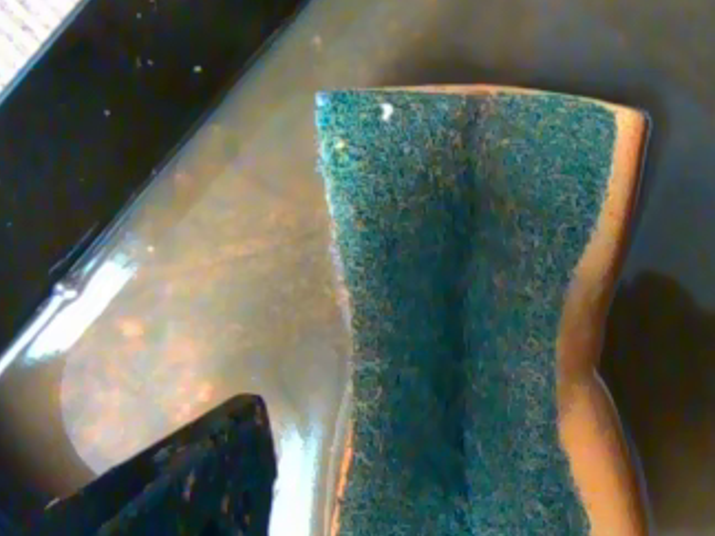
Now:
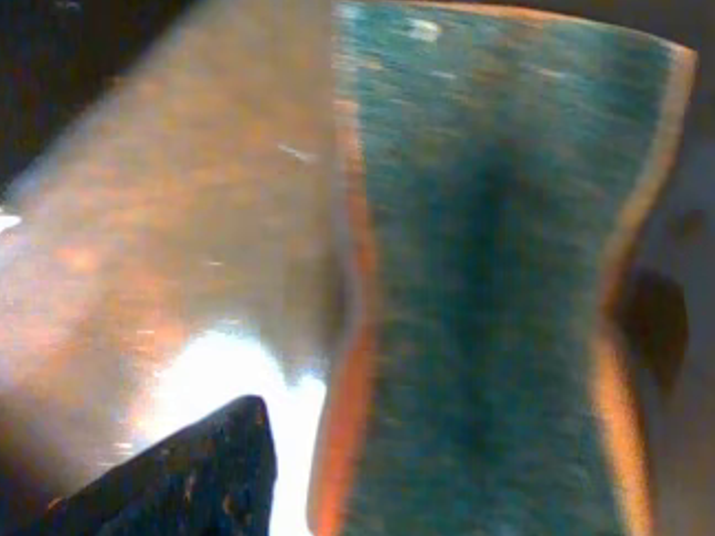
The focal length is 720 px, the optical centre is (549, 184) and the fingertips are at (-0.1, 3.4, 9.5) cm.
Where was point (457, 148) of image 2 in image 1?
[423, 212]
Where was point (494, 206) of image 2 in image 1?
[464, 262]
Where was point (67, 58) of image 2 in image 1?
[114, 156]
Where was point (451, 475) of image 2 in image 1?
[430, 514]
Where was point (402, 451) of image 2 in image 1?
[379, 490]
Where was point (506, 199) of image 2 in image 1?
[474, 255]
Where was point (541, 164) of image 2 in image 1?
[499, 222]
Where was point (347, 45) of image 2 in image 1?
[319, 129]
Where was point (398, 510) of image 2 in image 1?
out of view
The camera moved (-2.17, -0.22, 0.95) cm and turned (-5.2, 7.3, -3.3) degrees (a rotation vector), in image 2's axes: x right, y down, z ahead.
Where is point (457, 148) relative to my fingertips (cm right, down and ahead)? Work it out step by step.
In image 1: (423, 212)
Lens distortion: small
With the camera's turn undone = (423, 212) rotated by (5.2, -7.3, 3.3) degrees = (326, 136)
Disparity in x = 326 − 457 = -131 px
Pixels from centre = 326 − 549 = -223 px
Depth = (focal length × move right − pixels from centre × move ahead) / disparity = (720 × (-2.17) − (-223) × 0.95) / (-131) = (-1562.4 − (-211.85)) / (-131) = -1350.55 / (-131) = 10.3 cm
Right of the camera = (x − centre x) × depth / focal length = (457 − 549) × 10.3 / 720 = -1.3 cm
Down from the camera = (y − centre y) × depth / focal length = (148 − 184) × 10.3 / 720 = -0.5 cm
Offset = (right, down, depth) − fingertips = (-1.3, -0.5, 10.3) − (-0.1, 3.4, 9.5) = (-1.2, -3.9, 0.8) cm
Is that point where the fingertips would close? no
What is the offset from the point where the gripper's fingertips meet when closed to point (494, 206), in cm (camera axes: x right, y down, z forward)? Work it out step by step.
In image 1: (464, 262)
Lens distortion: small
With the camera's turn undone = (464, 262) rotated by (5.2, -7.3, 3.3) degrees = (367, 190)
Disparity in x = 367 − 494 = -127 px
Pixels from centre = 367 − 549 = -182 px
Depth = (focal length × move right − pixels from centre × move ahead) / disparity = (720 × (-2.17) − (-182) × 0.95) / (-127) = (-1562.4 − (-172.9)) / (-127) = -1389.5 / (-127) = 10.9 cm
Right of the camera = (x − centre x) × depth / focal length = (494 − 549) × 10.9 / 720 = -0.8 cm
Down from the camera = (y − centre y) × depth / focal length = (206 − 184) × 10.9 / 720 = 0.3 cm
Offset = (right, down, depth) − fingertips = (-0.8, 0.3, 10.9) − (-0.1, 3.4, 9.5) = (-0.7, -3.1, 1.4) cm
Is that point where the fingertips would close? no
